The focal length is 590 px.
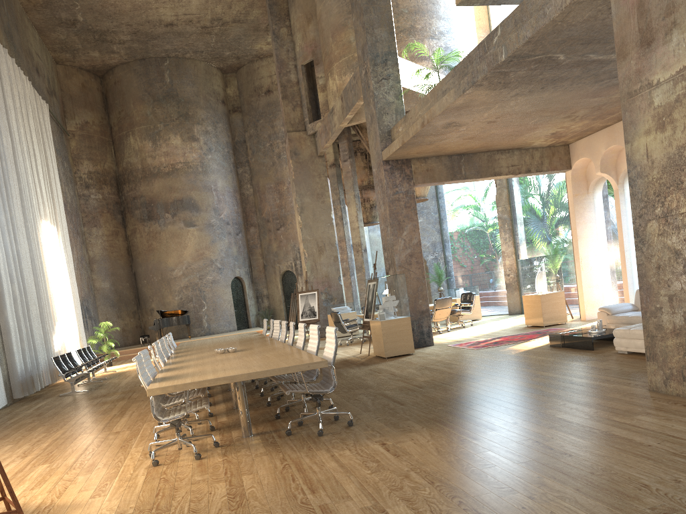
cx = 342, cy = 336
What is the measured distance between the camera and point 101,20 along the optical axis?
19.9m

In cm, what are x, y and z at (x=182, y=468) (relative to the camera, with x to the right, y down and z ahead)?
(-143, 117, 524)

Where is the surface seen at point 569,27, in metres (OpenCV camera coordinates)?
(2.43, -3.34, 6.34)

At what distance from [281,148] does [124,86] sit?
21.8ft

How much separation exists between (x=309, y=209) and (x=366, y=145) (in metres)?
2.85

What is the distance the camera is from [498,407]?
19.3 feet

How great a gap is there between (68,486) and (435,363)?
6042mm

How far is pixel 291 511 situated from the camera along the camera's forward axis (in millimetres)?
3803

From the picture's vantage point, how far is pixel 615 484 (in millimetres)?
3513

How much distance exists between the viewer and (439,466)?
430 centimetres

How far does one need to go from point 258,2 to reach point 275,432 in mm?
18883

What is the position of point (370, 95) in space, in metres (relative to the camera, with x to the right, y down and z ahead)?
(0.56, -4.87, 11.89)

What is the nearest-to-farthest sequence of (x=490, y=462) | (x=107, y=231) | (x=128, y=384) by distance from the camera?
(x=490, y=462) → (x=128, y=384) → (x=107, y=231)

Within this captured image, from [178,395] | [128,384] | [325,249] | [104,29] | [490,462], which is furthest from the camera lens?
[104,29]

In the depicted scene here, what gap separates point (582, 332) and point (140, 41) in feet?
65.8

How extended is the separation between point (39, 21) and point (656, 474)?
2286 centimetres

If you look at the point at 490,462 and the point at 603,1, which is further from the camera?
the point at 603,1

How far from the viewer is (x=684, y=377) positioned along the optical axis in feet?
17.3

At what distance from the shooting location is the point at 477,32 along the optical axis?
1691 cm

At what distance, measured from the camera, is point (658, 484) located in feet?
11.2

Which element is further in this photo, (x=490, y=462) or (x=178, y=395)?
(x=178, y=395)

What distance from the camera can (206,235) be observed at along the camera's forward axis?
951 inches

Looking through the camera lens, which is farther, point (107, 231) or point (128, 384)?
point (107, 231)
